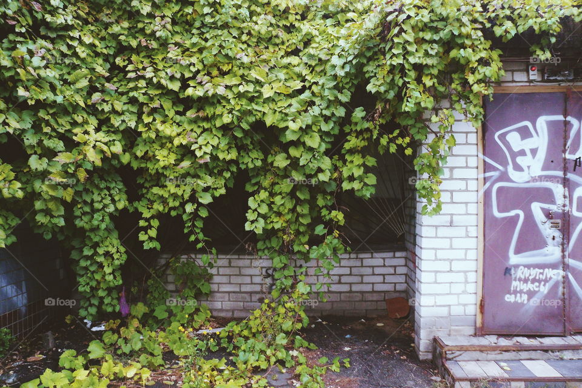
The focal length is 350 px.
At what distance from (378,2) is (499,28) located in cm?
105

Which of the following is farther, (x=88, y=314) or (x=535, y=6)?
(x=88, y=314)

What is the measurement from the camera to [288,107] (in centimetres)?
335

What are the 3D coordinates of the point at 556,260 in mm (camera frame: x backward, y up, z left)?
(-3412, -651, -2601)

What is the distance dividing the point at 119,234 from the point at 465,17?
4.26 m

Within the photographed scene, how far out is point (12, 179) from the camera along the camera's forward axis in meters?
3.07

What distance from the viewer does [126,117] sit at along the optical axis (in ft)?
11.1

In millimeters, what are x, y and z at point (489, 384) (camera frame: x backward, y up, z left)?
(-2918, -1599, -1665)

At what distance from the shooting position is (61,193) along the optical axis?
316cm

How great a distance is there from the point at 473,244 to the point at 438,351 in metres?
1.08

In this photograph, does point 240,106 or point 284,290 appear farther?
point 284,290

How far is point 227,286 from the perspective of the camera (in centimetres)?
446

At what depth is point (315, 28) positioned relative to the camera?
3650 mm

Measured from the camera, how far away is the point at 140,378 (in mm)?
3236

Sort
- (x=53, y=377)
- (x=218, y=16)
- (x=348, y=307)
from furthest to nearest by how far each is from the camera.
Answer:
(x=348, y=307), (x=218, y=16), (x=53, y=377)

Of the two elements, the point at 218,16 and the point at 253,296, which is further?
the point at 253,296

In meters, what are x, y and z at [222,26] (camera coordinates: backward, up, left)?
(-3.48, 1.67, 0.69)

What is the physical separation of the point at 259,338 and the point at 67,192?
2333 mm

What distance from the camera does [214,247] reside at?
179 inches

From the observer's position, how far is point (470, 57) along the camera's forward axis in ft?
9.52

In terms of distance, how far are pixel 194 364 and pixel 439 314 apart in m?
2.45

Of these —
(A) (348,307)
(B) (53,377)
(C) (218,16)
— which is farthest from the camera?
(A) (348,307)

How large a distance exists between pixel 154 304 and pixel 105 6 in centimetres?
331
